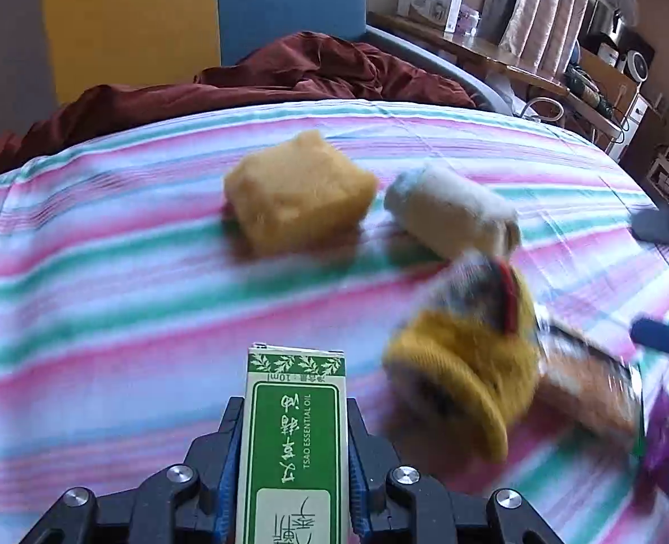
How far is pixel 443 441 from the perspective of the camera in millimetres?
123

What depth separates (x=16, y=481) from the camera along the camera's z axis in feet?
0.246

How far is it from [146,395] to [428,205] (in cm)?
16.0

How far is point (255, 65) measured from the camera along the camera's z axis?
1.316 ft

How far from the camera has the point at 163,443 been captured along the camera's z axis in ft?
0.338

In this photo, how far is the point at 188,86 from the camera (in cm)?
28.5

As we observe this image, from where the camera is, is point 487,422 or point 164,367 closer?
point 487,422

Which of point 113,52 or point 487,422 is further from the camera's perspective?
point 113,52

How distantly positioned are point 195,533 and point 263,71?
18.72 inches

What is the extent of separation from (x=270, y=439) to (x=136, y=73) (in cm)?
80.0

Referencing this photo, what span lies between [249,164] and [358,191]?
58mm

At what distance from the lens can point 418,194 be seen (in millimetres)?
180

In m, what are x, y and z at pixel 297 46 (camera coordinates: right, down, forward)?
(-0.040, -0.327, 0.424)

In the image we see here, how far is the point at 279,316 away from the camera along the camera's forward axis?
0.149 meters

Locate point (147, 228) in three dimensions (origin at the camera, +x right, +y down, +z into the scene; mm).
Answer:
(-101, -26, 171)

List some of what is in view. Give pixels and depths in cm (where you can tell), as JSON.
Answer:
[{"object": "small yellow knitted hat", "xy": [468, 367], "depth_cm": 10.9}, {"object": "purple sachet", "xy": [663, 441]}, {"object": "dark red cloth", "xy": [235, 90], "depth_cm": 30.2}, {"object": "yellow sponge", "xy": [298, 198], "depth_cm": 16.4}, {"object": "striped tablecloth", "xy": [94, 289], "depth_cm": 14.0}, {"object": "cracker packet", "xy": [586, 384]}]

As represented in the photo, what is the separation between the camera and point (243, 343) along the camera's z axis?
13.7cm

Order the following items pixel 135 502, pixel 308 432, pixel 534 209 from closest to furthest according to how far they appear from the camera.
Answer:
pixel 135 502 < pixel 308 432 < pixel 534 209
